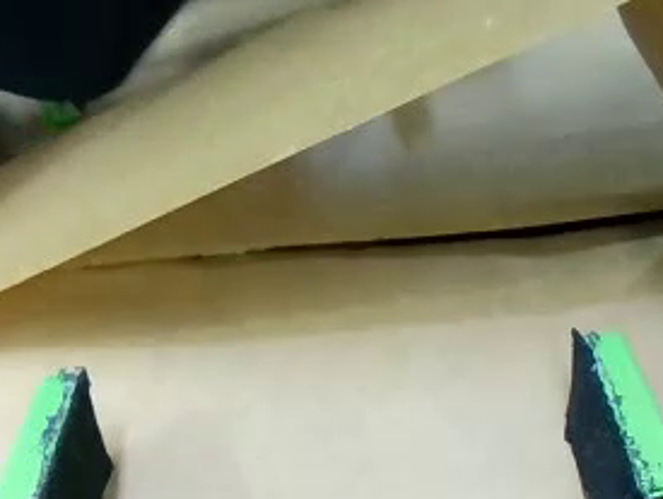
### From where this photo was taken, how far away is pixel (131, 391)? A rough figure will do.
159 millimetres from the camera.

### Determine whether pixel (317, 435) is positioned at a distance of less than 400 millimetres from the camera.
yes

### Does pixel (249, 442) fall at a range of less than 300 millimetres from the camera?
yes

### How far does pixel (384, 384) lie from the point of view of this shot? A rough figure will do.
Maybe 152 millimetres.

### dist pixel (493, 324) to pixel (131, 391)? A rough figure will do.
68 millimetres or so.

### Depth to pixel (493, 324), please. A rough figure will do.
157 millimetres from the camera.

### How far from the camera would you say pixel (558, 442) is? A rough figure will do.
Estimated at 140 millimetres.

